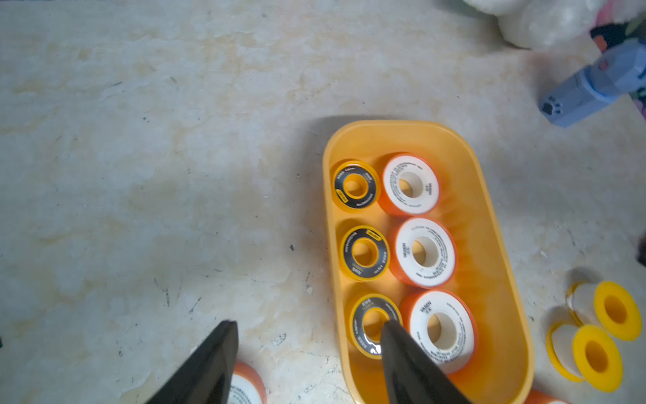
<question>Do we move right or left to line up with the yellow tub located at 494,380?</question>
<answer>right</answer>
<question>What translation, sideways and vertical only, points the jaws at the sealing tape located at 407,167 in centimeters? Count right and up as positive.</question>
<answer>[10.7, 0.5]</answer>
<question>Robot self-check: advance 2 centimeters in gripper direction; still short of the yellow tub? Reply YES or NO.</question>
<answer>YES</answer>
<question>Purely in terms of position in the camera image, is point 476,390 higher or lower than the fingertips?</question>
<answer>lower</answer>
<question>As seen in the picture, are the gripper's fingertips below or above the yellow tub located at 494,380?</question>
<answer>above</answer>
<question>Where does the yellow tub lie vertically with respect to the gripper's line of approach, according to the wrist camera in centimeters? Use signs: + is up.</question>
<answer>-11.9</answer>
